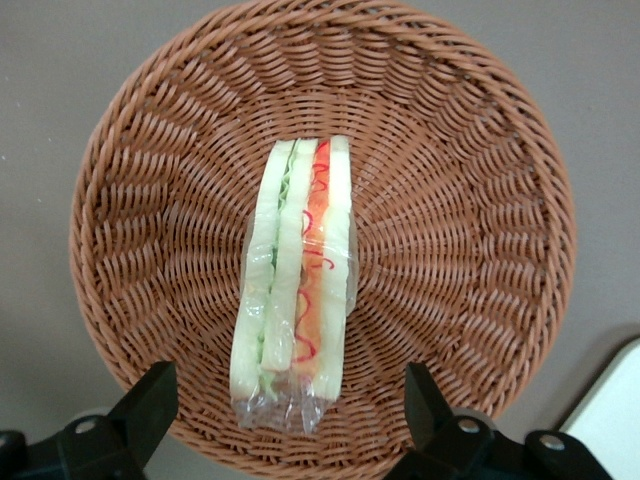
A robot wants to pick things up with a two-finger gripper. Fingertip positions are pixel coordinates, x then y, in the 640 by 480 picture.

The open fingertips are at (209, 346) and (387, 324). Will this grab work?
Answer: Yes

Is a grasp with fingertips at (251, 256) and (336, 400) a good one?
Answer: No

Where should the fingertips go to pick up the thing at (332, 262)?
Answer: [[206, 335], [388, 324]]

